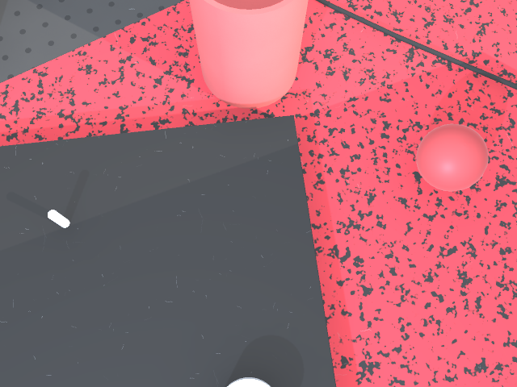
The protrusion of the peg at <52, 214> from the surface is 0.8 in.
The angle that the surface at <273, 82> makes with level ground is 90 deg.
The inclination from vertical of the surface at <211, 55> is 0 deg.
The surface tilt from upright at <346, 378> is 90 deg.
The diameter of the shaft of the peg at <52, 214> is 0.2 in.
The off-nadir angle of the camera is 17 deg.
